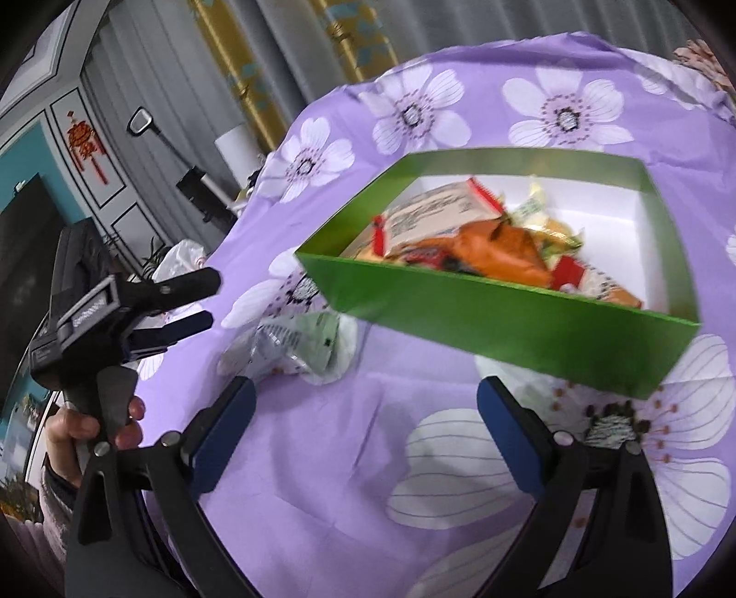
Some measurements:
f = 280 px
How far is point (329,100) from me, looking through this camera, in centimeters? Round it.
The depth is 54 centimeters.
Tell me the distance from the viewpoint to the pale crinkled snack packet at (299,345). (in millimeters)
The camera is 207 millimeters from the pale crinkled snack packet at (299,345).
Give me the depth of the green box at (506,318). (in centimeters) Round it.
Around 13 centimeters.
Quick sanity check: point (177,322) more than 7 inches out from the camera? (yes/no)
yes
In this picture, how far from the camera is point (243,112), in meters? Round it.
Around 1.01 meters.
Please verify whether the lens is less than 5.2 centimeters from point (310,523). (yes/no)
no
